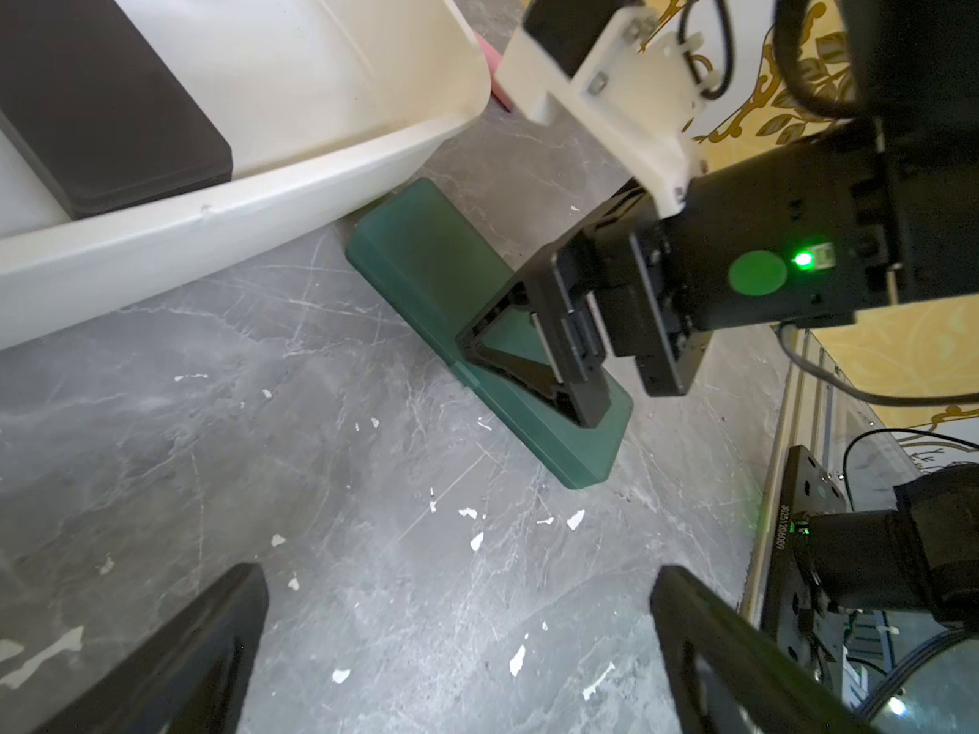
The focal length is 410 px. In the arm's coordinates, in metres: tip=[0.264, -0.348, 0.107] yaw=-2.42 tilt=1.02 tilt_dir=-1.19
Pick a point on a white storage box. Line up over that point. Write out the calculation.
White storage box: pixel (336, 87)
Where the gripper would land: (338, 583)
Offset right in the image ≈ -0.039 m
Offset up in the image ≈ 0.282 m
Image right, in the arm's axes = (cos(yaw), sin(yaw)) = (cos(-2.42), sin(-2.42)) = (-0.751, -0.661)
Image up, in the arm's axes = (-sin(yaw), cos(yaw)) = (0.661, -0.751)
Move = offset right * image right + offset up * image up = -0.039 * (-0.751, -0.661) + 0.282 * (0.661, -0.751) = (0.216, -0.186) m
New position = tip + move = (0.264, -0.348) + (0.216, -0.186) = (0.480, -0.534) m
Distance to move = sqrt(0.216^2 + (-0.186)^2) = 0.285 m
Already lined up (within 0.02 m)? 0.285 >= 0.02, so no
